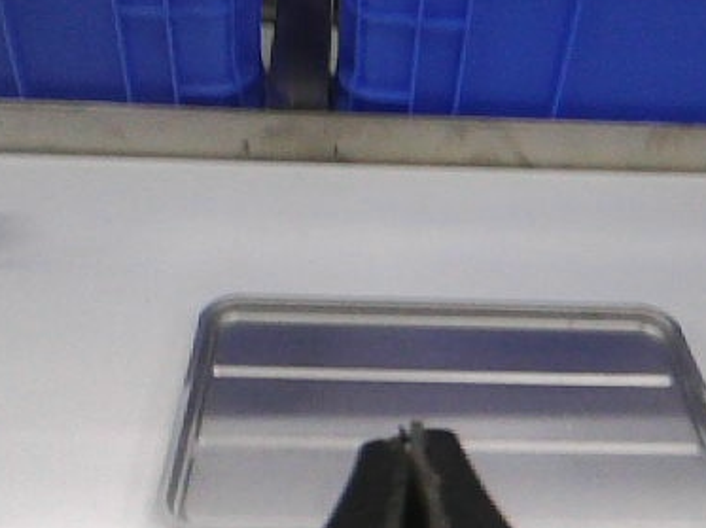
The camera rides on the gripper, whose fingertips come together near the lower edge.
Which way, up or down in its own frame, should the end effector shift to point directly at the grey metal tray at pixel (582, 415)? down
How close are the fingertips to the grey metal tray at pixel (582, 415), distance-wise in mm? 320
